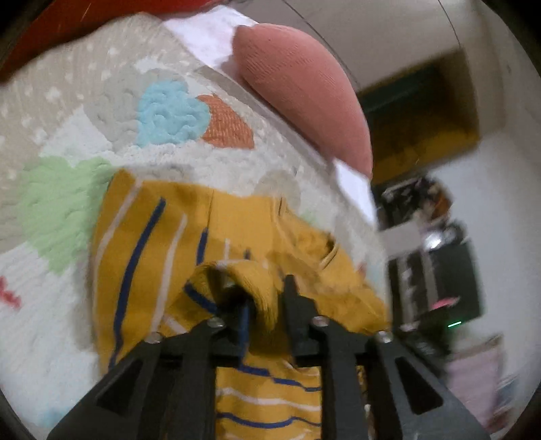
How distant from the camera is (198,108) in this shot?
206 millimetres

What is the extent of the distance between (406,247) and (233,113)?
6.589 feet

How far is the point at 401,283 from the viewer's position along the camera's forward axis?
157.8 cm

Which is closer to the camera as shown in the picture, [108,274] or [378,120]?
[108,274]

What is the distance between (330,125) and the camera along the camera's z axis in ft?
1.117

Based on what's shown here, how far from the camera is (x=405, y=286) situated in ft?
5.059

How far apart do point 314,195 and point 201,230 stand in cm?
25.3

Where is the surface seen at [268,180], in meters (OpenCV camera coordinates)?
(-0.001, -0.060, 0.272)

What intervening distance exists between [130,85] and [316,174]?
35.4 centimetres

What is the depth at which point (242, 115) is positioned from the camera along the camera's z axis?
0.875 ft

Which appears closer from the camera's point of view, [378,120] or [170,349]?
[170,349]

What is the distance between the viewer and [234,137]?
0.243 m

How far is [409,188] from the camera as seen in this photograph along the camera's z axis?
209.6cm

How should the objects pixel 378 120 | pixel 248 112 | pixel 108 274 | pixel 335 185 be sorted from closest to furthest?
pixel 108 274 < pixel 248 112 < pixel 335 185 < pixel 378 120

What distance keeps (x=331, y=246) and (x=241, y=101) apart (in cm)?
27.1

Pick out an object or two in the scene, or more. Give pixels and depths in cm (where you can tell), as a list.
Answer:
- striped yellow sweater (142,257): 10.7 cm
- patchwork quilt (61,112)

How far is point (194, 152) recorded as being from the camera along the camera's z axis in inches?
7.55

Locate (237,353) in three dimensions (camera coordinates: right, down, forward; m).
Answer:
(-0.012, 0.048, 0.066)
